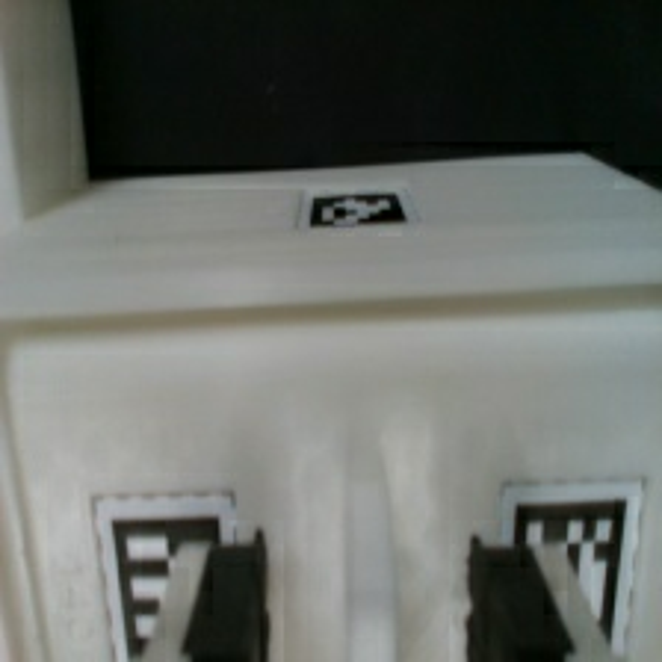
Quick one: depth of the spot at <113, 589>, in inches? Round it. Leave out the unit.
3

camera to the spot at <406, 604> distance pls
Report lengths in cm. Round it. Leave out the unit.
9

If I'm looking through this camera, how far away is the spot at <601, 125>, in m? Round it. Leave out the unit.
0.13

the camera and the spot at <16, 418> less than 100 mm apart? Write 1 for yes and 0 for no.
1

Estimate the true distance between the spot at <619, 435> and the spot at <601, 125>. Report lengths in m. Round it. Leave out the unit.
0.07

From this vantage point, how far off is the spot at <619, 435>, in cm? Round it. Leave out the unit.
8

